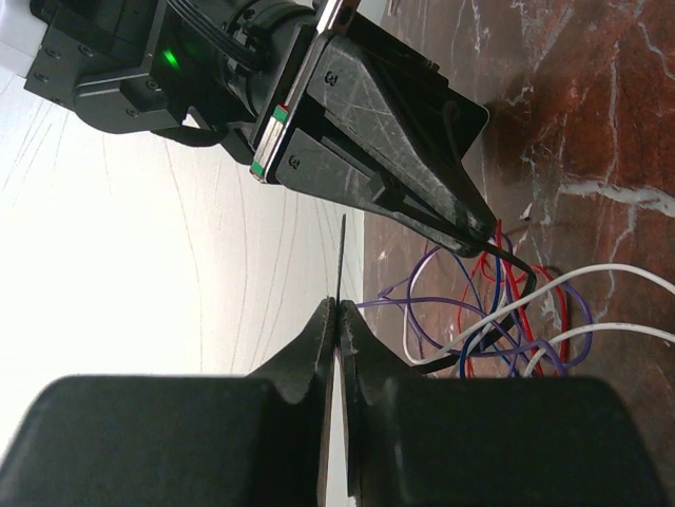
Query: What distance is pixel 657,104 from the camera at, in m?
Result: 0.130
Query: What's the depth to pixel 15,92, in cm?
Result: 67.0
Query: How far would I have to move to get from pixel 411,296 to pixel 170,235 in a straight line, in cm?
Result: 46.0
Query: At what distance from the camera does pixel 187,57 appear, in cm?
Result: 22.0
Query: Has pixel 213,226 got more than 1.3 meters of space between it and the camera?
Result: No
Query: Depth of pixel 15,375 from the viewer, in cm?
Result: 62.8
